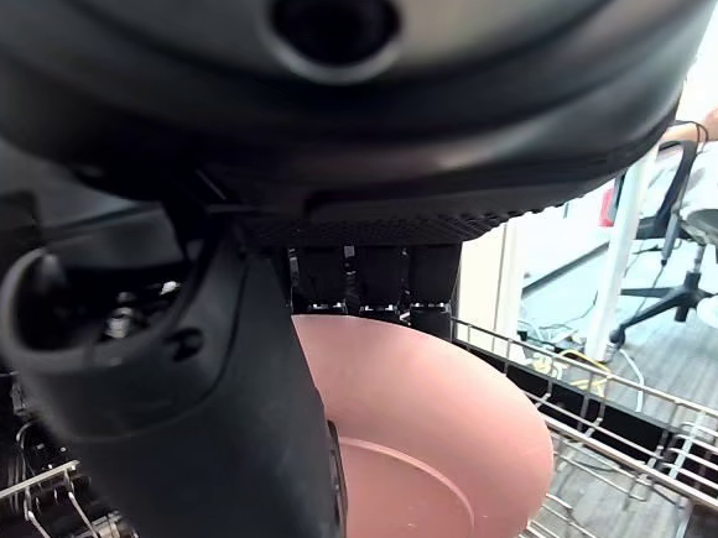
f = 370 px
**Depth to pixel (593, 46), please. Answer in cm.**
The camera is 4.3 centimetres from pixel (593, 46).

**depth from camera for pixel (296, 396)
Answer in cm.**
Pixel (296, 396) sits about 6.9 centimetres away.

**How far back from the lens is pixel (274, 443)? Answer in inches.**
The depth is 2.5 inches.

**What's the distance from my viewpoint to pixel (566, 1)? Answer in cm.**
The camera is 4.0 centimetres from pixel (566, 1).

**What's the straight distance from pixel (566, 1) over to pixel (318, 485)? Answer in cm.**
Estimated: 8.8 centimetres.

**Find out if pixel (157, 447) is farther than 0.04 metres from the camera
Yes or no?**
yes

